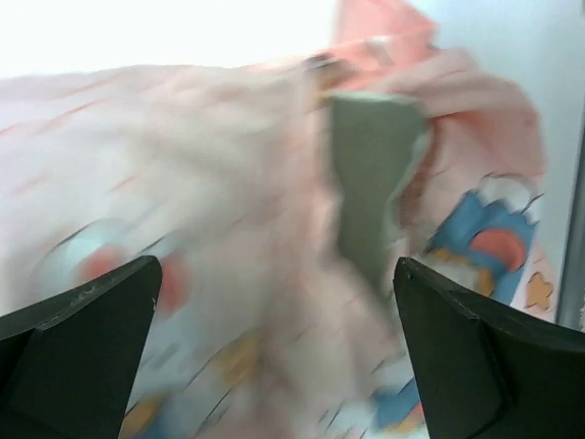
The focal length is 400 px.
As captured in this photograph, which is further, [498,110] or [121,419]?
[498,110]

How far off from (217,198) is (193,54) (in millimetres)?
89

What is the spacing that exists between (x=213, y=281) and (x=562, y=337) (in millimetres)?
131

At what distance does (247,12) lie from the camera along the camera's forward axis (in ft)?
0.692

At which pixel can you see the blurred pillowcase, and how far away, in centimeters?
(197, 197), 16.6 centimeters

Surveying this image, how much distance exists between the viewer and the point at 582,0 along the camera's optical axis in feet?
0.817

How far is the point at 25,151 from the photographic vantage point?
14.5 centimetres

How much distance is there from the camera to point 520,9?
0.242 meters

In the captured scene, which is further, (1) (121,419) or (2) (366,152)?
(2) (366,152)

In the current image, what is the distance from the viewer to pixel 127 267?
0.427 ft

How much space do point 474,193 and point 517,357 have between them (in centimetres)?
13.0

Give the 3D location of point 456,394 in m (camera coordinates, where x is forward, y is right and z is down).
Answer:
(0.094, 0.039, 0.042)

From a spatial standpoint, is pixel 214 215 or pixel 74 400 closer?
pixel 74 400

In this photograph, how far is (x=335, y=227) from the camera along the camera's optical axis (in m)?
0.173

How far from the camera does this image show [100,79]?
161 mm

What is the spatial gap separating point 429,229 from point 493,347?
11.9 cm

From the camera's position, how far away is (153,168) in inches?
6.30

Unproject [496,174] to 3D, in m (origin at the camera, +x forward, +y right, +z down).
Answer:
(0.185, 0.095, -0.021)
